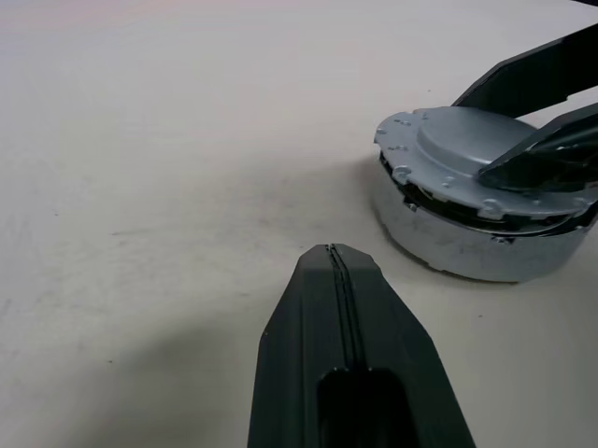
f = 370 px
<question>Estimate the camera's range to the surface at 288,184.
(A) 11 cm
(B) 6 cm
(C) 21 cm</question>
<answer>C</answer>
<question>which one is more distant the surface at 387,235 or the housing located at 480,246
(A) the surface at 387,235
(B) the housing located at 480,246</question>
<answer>A</answer>
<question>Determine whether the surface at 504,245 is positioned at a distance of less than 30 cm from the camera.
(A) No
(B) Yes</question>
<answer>B</answer>
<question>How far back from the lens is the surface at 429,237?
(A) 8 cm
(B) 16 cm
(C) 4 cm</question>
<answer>B</answer>
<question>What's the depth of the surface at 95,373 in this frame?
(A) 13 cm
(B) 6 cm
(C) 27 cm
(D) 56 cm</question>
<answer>A</answer>
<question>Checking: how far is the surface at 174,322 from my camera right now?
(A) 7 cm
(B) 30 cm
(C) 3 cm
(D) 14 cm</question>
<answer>D</answer>
